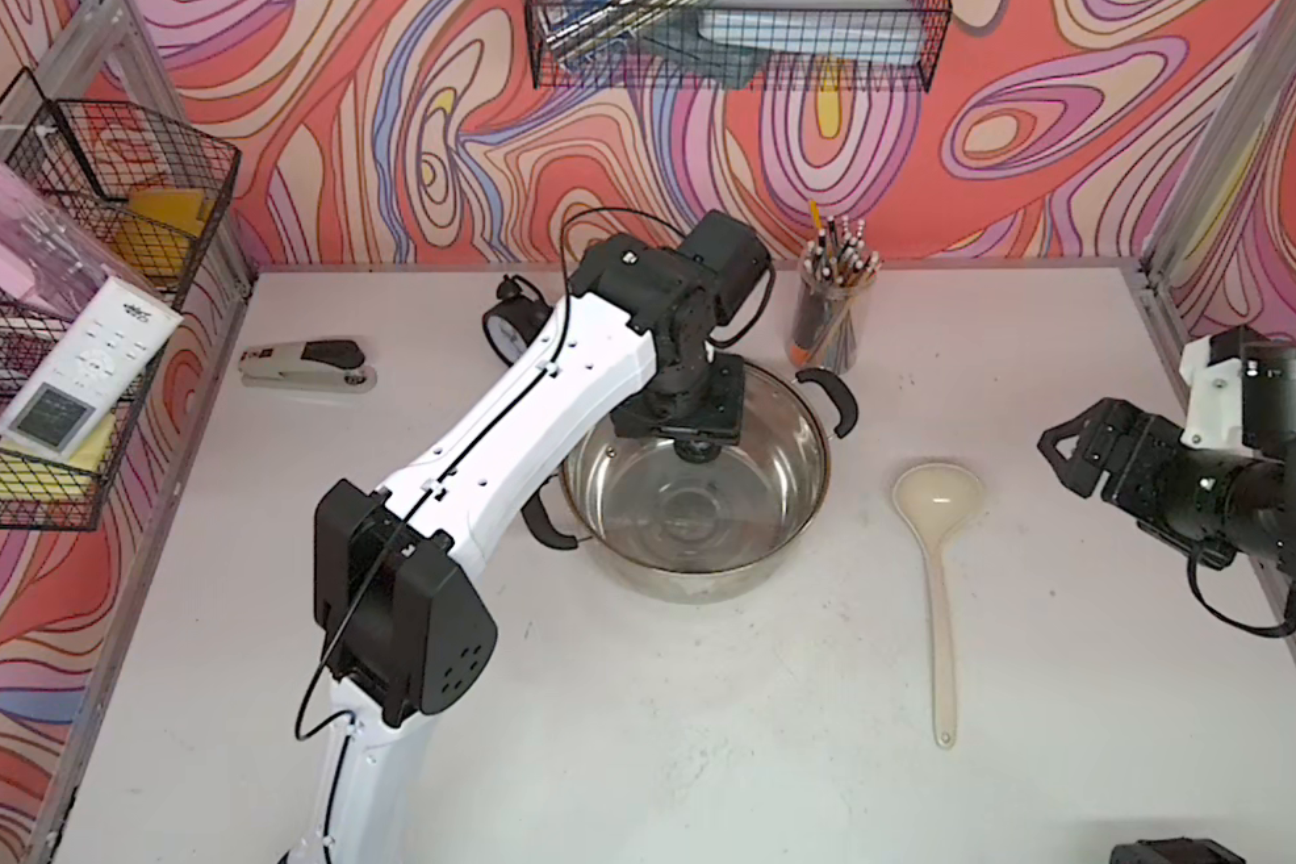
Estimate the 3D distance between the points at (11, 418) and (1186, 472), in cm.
80.6
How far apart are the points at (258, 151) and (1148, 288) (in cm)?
112.0
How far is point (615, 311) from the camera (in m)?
0.586
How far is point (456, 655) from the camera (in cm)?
53.4
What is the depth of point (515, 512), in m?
0.552
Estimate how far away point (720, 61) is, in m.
0.837
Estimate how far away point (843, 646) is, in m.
0.913
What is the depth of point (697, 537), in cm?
98.9
